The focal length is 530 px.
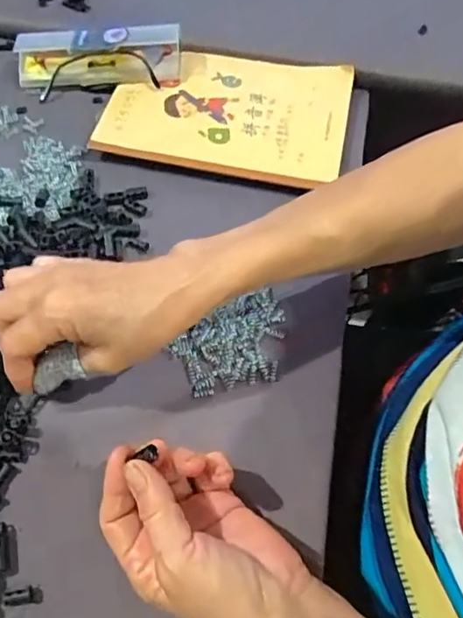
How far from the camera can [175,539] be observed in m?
0.250

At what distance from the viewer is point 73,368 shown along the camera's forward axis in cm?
30.5

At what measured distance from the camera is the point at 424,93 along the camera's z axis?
540 mm

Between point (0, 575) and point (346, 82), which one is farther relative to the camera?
point (346, 82)

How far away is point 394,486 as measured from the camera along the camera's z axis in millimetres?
351

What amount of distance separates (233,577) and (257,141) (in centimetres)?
34.7

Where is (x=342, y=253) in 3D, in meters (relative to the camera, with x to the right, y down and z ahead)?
(0.064, -0.033, 0.332)

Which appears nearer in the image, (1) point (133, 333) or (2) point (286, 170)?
(1) point (133, 333)

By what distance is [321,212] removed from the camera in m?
0.327

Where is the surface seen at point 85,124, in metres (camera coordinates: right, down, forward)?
(-0.136, -0.169, 0.478)

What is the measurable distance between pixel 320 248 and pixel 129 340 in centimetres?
12.5

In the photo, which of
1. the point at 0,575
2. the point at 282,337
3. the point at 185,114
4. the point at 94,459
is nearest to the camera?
the point at 0,575

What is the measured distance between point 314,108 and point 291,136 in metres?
0.043

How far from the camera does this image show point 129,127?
18.24 inches

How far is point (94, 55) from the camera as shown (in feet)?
1.607

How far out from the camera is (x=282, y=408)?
36.0 centimetres

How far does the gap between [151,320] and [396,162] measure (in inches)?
6.95

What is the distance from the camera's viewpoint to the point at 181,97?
1.590ft

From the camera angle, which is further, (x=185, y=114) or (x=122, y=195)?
(x=185, y=114)

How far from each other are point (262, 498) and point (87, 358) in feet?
0.441

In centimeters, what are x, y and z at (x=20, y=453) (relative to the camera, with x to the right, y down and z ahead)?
(-13.4, 9.2, 32.0)

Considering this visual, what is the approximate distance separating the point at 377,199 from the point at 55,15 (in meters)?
0.423

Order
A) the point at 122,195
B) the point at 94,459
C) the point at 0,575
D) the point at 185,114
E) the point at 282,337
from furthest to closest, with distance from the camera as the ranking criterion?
the point at 185,114 > the point at 122,195 > the point at 282,337 > the point at 94,459 > the point at 0,575
